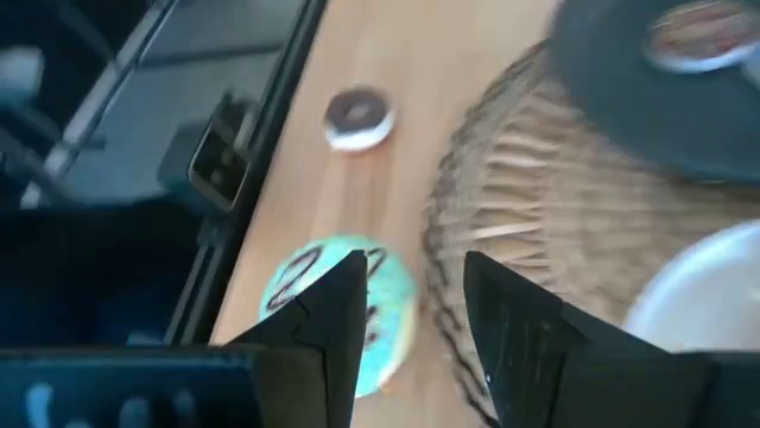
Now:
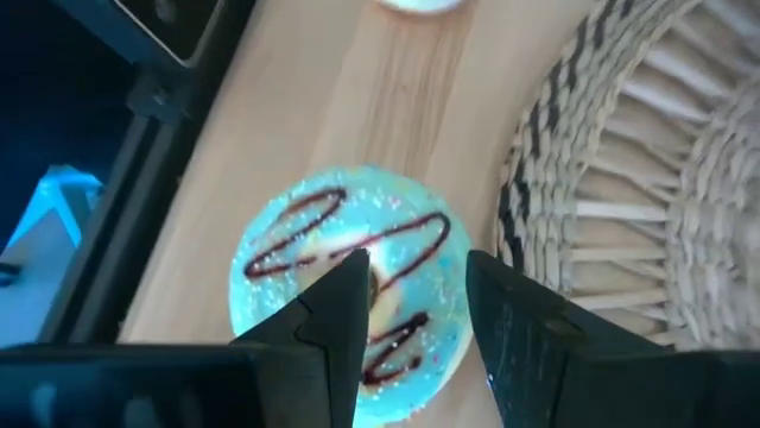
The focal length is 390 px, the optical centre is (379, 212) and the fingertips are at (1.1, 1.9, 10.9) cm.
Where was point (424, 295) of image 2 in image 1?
[373, 295]
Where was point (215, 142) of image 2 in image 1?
[250, 248]
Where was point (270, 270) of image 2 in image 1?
[281, 302]
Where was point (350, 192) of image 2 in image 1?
[324, 247]
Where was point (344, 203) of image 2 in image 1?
[320, 255]
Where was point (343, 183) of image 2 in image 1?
[320, 244]
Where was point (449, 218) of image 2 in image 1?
[387, 251]
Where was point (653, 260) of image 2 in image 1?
[535, 255]
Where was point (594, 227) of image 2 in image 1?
[489, 244]
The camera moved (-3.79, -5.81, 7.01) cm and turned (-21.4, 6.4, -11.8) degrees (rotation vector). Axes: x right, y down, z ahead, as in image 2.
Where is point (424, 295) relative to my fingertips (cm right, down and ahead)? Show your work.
Match in image 1: (373, 295)
Lens distortion: small
Without the rotation = (373, 295) rotated by (21.4, -6.4, 11.8) degrees = (327, 141)
Disparity in y = 141 - 295 = -154 px
Pixels from centre = 141 - 212 = -71 px
Depth = (focal length * move down - pixels from centre * move ahead) / disparity = (390 * (-5.81) - (-71) * 7.01) / (-154) = (-2265.9 - (-497.71)) / (-154) = -1768.19 / (-154) = 11.5 cm
Right of the camera = (x - centre x) * depth / focal length = (424 - 379) * 11.5 / 390 = 1.3 cm
Down from the camera = (y - centre y) * depth / focal length = (295 - 212) * 11.5 / 390 = 2.4 cm
From the fingertips = (right, down, depth) - fingertips = (1.3, 2.4, 11.5) - (1.1, 1.9, 10.9) = (0.2, 0.5, 0.6) cm
Between the fingers? yes
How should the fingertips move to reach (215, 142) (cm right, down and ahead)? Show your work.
Match in image 1: (250, 248)
Lens distortion: small
Without the rotation = (250, 248) rotated by (21.4, -6.4, 11.8) degrees = (202, 63)
Disparity in y = 63 - 142 = -79 px
Pixels from centre = 63 - 212 = -149 px
Depth = (focal length * move down - pixels from centre * move ahead) / disparity = (390 * (-5.81) - (-149) * 7.01) / (-79) = (-2265.9 - (-1044.49)) / (-79) = -1221.41 / (-79) = 15.5 cm
Right of the camera = (x - centre x) * depth / focal length = (215 - 379) * 15.5 / 390 = -6.5 cm
Down from the camera = (y - centre y) * depth / focal length = (142 - 212) * 15.5 / 390 = -2.8 cm
From the fingertips = (right, down, depth) - fingertips = (-6.5, -2.8, 15.5) - (1.1, 1.9, 10.9) = (-7.6, -4.7, 4.6) cm
Between the fingers? no
